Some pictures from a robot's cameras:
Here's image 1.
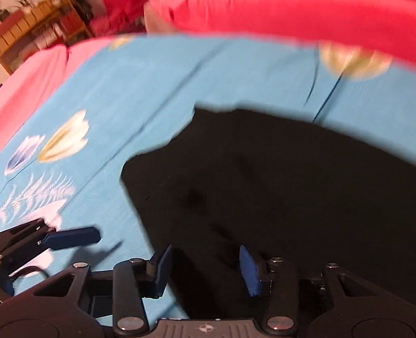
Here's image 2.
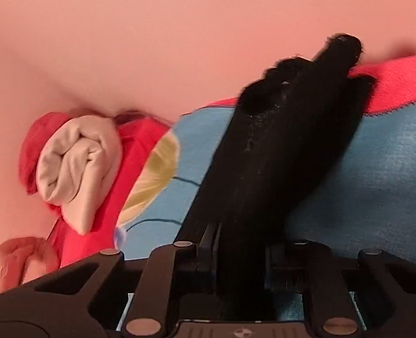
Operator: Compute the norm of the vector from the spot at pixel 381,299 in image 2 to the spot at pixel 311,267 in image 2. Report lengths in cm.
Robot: About 2.1 centimeters
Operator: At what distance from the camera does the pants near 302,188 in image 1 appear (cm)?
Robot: About 17.6 centimeters
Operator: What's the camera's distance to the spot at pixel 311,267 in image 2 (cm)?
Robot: About 8.2 centimeters
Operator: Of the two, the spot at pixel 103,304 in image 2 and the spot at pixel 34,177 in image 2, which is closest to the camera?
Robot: The spot at pixel 103,304 in image 2
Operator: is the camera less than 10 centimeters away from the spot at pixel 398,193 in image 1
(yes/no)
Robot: No
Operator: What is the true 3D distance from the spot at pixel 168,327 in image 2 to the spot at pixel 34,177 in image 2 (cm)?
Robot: About 122.0 centimeters
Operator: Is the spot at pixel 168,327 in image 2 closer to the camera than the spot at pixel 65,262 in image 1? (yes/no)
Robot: Yes
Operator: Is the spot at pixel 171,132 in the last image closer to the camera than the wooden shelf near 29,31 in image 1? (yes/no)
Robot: Yes
